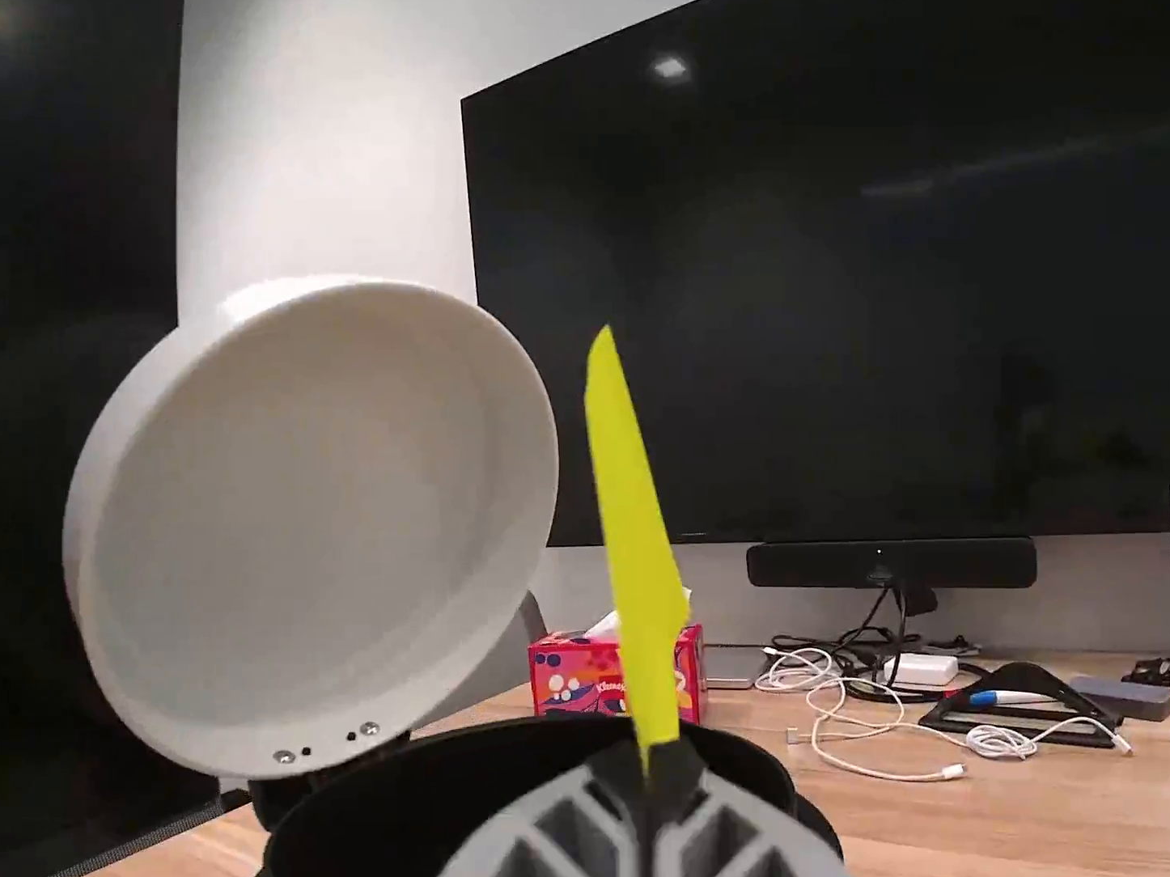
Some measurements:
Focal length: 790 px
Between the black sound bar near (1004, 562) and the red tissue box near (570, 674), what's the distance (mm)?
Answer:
661 mm or so.
